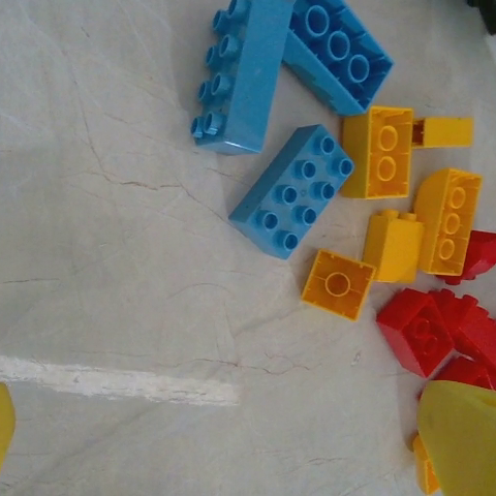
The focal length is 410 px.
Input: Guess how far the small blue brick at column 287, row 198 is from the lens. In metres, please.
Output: 0.198 m
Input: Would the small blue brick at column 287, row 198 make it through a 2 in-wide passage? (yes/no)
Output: yes
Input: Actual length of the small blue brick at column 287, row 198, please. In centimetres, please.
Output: 6.4 cm
